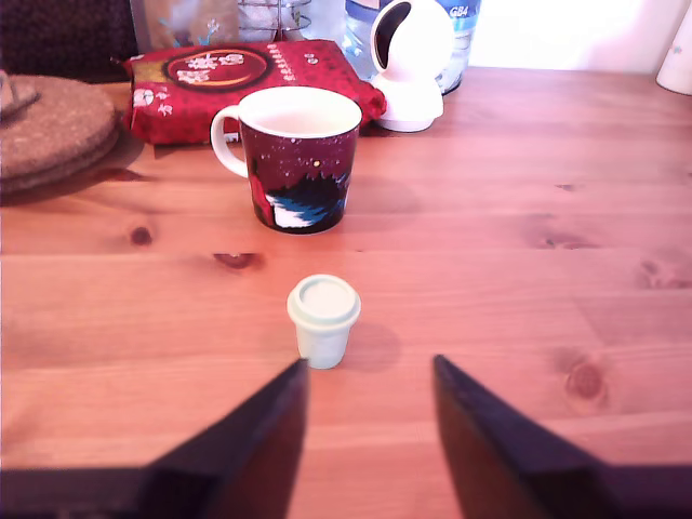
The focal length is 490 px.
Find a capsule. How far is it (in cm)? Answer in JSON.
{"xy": [323, 318], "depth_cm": 23.4}
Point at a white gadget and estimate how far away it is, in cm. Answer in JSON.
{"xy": [412, 60], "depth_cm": 46.3}
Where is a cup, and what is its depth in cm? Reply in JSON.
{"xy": [300, 159], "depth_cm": 31.0}
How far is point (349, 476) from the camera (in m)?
0.22
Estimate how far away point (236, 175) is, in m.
0.41
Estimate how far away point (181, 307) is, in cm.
29.2
